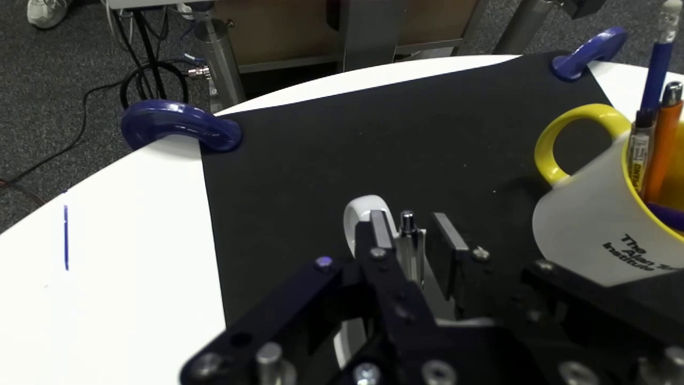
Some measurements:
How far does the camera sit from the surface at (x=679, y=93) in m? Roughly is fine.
About 0.18 meters.
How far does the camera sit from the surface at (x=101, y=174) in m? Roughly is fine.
About 0.29 meters.
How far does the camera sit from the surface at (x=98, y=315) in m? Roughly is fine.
About 0.25 meters.
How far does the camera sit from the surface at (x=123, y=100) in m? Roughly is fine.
About 0.67 meters.
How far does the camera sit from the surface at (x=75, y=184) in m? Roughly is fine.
About 1.06 meters.
